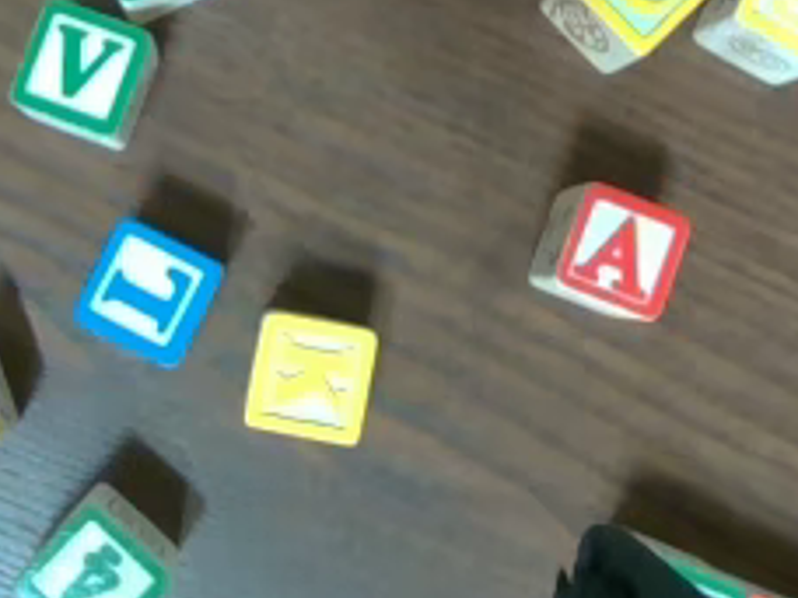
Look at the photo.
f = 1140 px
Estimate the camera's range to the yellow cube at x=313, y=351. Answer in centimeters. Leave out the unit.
29.5

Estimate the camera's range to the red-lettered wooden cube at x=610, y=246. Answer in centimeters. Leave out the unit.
29.9

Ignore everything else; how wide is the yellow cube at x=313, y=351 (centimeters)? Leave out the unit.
3.1

